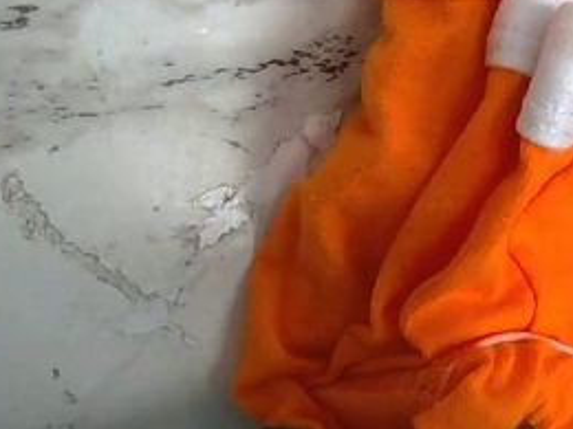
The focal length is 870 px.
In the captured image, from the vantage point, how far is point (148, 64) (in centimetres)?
12.6

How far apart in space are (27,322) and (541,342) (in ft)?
0.254

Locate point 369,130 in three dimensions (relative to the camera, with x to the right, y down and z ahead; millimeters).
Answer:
(13, -13, 134)

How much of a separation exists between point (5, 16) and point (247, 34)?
0.106 feet

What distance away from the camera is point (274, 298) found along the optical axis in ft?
0.456

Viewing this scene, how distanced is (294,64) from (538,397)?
0.064 m

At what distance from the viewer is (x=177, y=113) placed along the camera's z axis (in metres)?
0.129

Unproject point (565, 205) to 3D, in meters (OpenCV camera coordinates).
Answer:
(0.046, -0.002, 0.139)

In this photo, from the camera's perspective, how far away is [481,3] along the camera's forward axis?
12.8cm

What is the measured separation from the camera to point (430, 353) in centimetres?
13.0

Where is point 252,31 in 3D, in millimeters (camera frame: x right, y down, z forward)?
(-4, -26, 132)

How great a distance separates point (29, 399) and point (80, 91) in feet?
0.146

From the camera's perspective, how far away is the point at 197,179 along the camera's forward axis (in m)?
0.133

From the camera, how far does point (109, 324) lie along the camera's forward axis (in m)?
0.133

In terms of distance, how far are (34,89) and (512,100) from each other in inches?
2.59

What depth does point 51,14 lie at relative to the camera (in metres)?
0.119

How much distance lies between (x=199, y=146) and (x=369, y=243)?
29 millimetres

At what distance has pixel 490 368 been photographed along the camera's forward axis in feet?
0.420

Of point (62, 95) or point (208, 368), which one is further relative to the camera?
point (208, 368)
